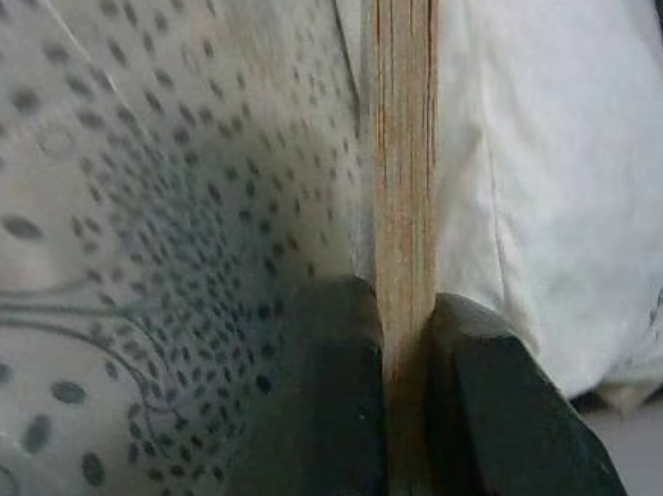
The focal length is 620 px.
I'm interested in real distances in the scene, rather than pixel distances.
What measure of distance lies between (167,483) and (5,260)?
63 mm

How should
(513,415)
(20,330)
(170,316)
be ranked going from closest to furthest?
1. (513,415)
2. (20,330)
3. (170,316)

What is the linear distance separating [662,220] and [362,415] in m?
0.304

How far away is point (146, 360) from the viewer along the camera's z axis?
15.2 cm

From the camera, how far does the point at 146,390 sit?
0.149 m

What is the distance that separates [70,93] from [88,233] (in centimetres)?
3.8

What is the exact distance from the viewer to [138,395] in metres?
0.146

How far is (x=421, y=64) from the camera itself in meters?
0.092

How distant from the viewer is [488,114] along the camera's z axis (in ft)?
1.025

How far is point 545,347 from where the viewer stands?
0.935 ft

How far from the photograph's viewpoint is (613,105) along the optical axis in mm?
308

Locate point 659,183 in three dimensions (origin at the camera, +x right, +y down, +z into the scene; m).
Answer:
(0.166, -0.032, 0.307)

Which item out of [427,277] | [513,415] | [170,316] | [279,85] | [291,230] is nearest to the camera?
[513,415]

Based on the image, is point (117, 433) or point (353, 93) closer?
point (117, 433)

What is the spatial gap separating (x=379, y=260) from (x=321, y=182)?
6.97 inches

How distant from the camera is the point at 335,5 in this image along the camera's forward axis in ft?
1.135

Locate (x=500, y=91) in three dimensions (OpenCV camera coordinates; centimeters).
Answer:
(8.5, -7.9, 31.2)

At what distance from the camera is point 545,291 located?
0.284 meters

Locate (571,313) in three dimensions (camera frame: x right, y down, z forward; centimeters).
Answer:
(11.2, 3.1, 28.4)

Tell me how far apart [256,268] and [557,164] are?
0.169 m

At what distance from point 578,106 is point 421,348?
0.259 meters

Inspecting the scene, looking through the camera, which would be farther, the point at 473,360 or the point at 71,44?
the point at 71,44

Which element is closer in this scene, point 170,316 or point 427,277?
point 427,277
